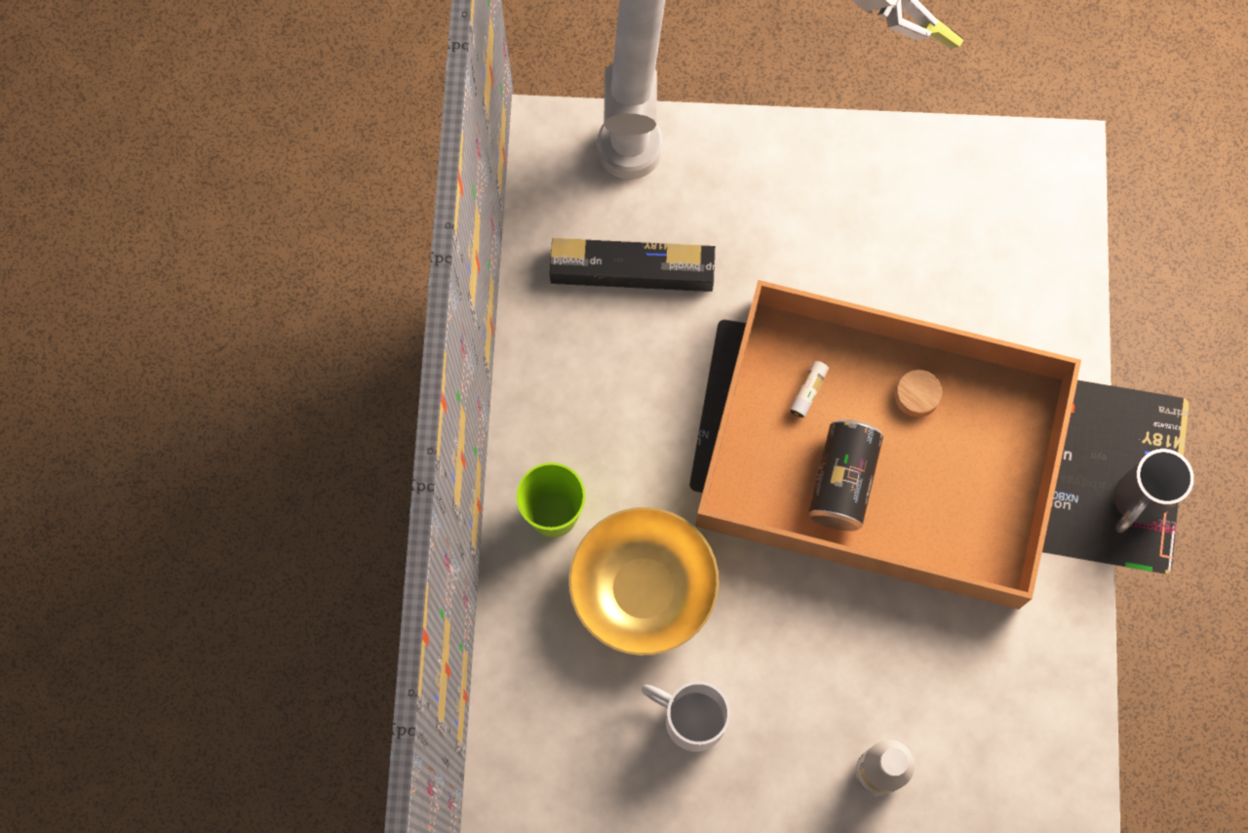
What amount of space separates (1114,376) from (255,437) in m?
1.431

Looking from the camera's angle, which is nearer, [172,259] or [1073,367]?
[1073,367]

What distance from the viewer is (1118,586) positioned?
3.020m

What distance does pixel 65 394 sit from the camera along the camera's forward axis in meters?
3.107

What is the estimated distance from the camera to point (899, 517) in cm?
226.4

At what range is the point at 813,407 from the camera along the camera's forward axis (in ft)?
7.550

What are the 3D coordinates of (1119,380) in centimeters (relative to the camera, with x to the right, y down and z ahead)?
(82.6, -5.9, 311.2)

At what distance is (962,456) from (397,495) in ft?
3.634

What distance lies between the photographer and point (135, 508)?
305.5cm

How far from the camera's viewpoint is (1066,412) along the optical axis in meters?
2.225

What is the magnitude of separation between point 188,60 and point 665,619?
157.7cm

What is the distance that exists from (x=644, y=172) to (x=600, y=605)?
1.825 feet

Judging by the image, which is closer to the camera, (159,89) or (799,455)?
(799,455)

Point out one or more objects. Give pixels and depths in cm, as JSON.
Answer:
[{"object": "mug", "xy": [693, 714], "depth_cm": 220.0}, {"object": "box", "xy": [632, 264], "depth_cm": 231.5}]

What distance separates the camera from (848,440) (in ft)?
7.292

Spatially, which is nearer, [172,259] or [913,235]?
[913,235]

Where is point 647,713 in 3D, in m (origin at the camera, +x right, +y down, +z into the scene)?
(0.028, 0.351, 2.205)

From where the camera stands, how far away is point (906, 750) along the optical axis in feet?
6.882
